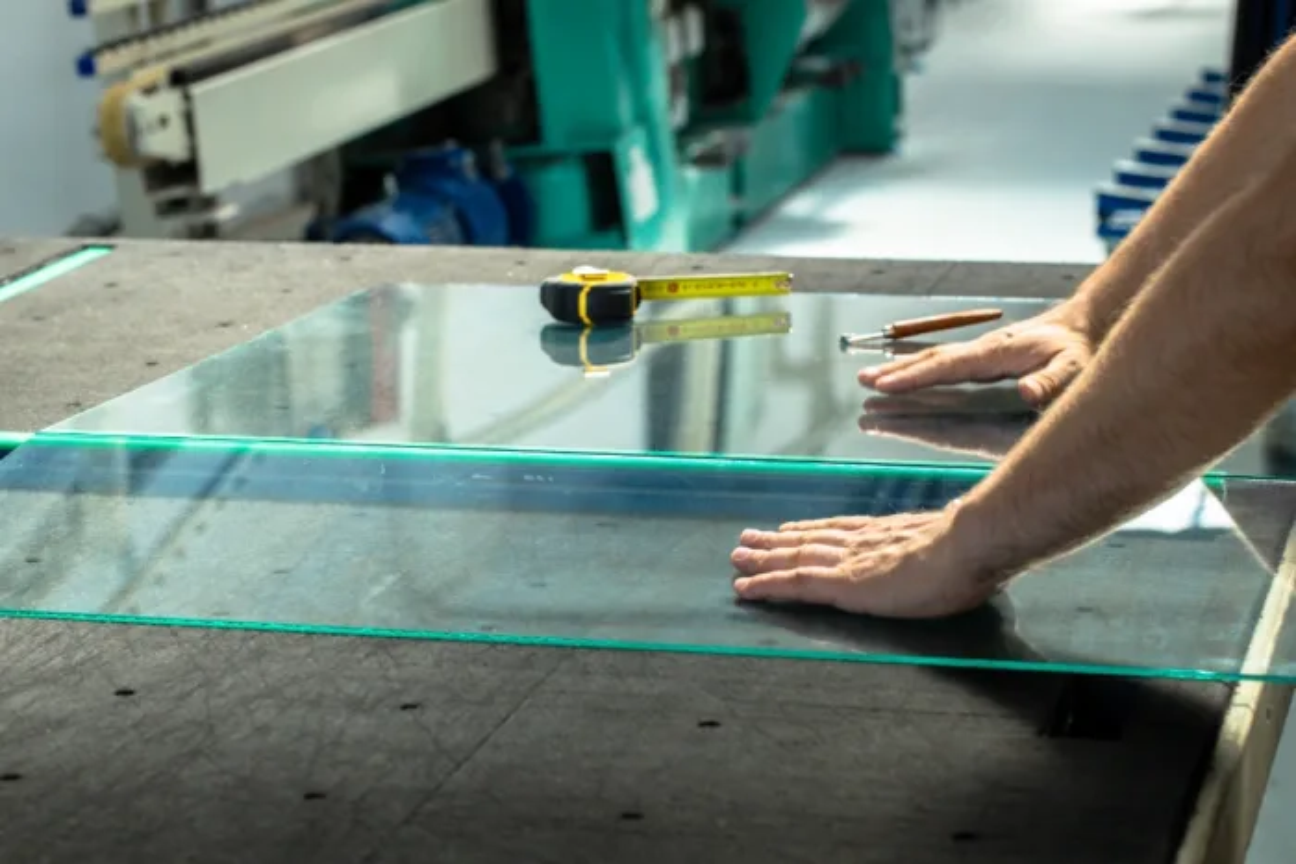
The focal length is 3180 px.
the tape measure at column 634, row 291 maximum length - 0.2 m
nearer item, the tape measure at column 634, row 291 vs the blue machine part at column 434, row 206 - The tape measure
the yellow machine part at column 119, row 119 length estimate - 0.1 m
